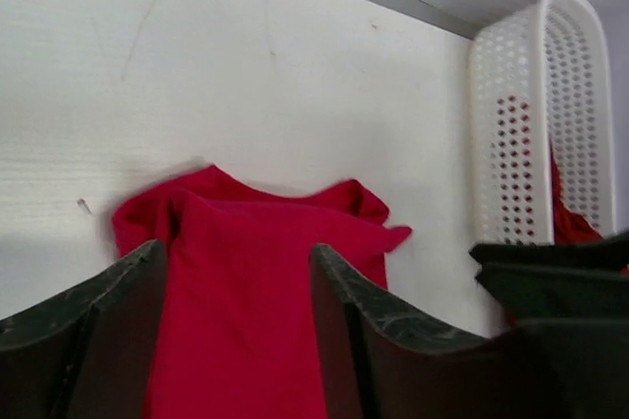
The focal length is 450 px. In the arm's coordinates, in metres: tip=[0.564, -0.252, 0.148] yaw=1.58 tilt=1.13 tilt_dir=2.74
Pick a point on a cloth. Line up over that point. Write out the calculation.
Cloth: pixel (234, 405)
Going straight down, the gripper lands at: (93, 249)
Gap right in the image ≈ 0.090 m
Gap up in the image ≈ -0.099 m
Image right, in the arm's axes = (cos(yaw), sin(yaw)) = (cos(1.58), sin(1.58)) = (-0.009, 1.000)
Image up, in the arm's axes = (-sin(yaw), cos(yaw)) = (-1.000, -0.009)
Move = gap right × image right + gap up × image up = 0.090 × (-0.009, 1.000) + (-0.099) × (-1.000, -0.009) = (0.098, 0.091) m
Goal = tip + move = (0.564, -0.252) + (0.098, 0.091) = (0.662, -0.161) m
Distance to move = √(0.098² + 0.091²) = 0.134 m
Already lined up (within 0.02 m)? 0.134 ≥ 0.02, so no
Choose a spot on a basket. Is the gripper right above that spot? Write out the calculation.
Basket: pixel (541, 91)
Going straight down, the gripper lands at: (93, 249)
Gap right in the image ≈ 0.393 m
Gap up in the image ≈ 0.152 m
Image right, in the arm's axes = (cos(yaw), sin(yaw)) = (cos(1.58), sin(1.58)) = (-0.009, 1.000)
Image up, in the arm's axes = (-sin(yaw), cos(yaw)) = (-1.000, -0.009)
Move = gap right × image right + gap up × image up = 0.393 × (-0.009, 1.000) + 0.152 × (-1.000, -0.009) = (-0.156, 0.392) m
Goal = tip + move = (0.564, -0.252) + (-0.156, 0.392) = (0.408, 0.140) m
Distance to move = √((-0.156)² + 0.392²) = 0.422 m
Lined up (within 0.02 m)? 0.422 ≥ 0.02, so no
